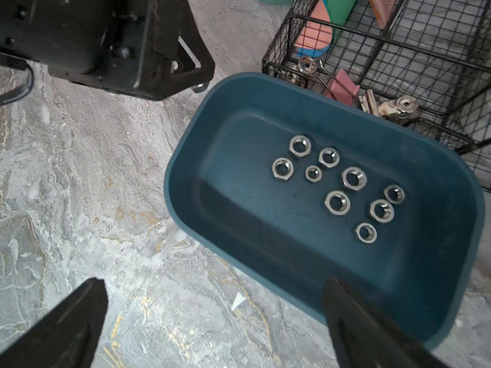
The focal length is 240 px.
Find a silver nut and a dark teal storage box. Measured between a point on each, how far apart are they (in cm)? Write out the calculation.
Silver nut: at (381, 203), depth ≈ 24.6 cm
Dark teal storage box: at (259, 220), depth ≈ 26.8 cm
Offset across the image ≈ 12.3 cm
Depth offset = 26.8 - 24.6 = 2.2 cm
Total distance = sqrt(offset across the image^2 + depth offset^2) = sqrt(12.3^2 + 2.2^2) = 12.5 cm
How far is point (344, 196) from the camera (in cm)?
24.8
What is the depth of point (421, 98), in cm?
27.5
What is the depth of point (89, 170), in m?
0.328
